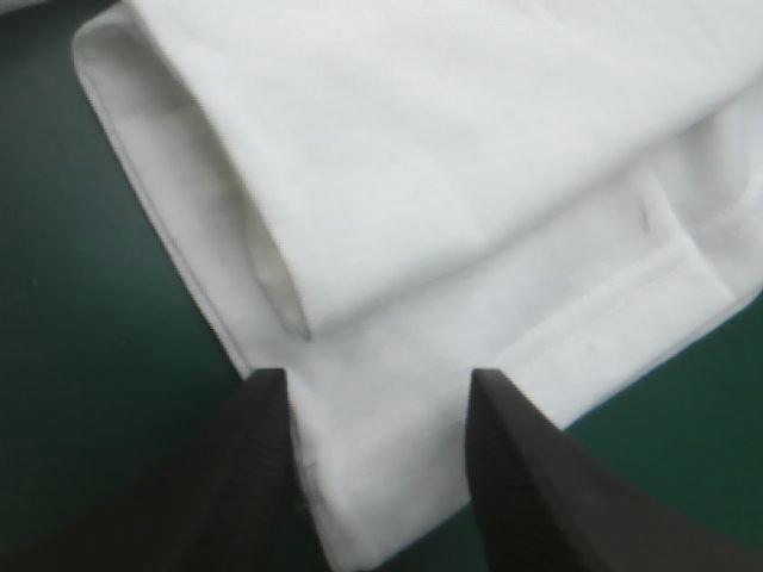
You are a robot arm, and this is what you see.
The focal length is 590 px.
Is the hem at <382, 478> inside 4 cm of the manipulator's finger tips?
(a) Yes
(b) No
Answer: (a) Yes
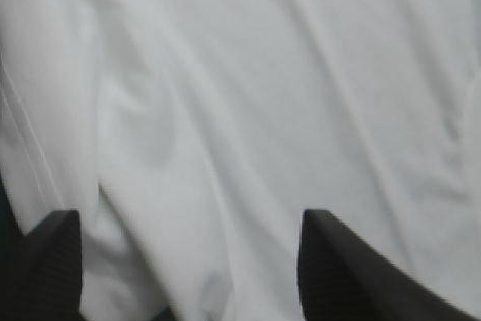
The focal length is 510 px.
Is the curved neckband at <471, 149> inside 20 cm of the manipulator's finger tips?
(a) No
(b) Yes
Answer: (a) No
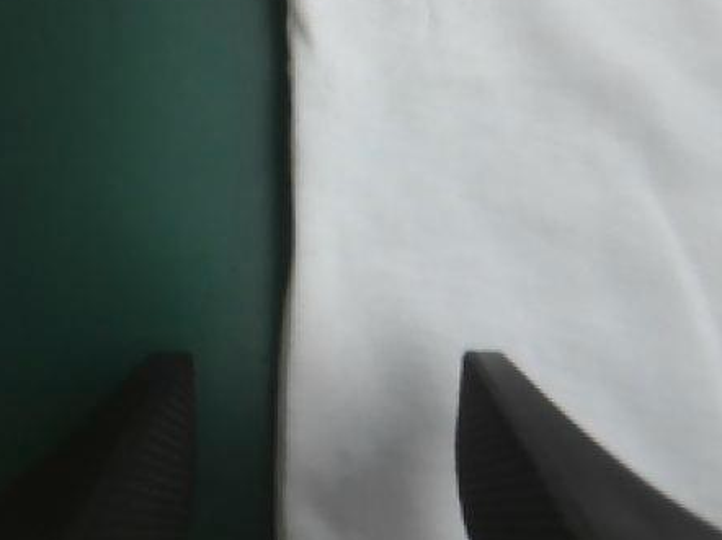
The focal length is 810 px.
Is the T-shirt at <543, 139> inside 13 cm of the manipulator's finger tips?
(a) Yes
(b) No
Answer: (a) Yes
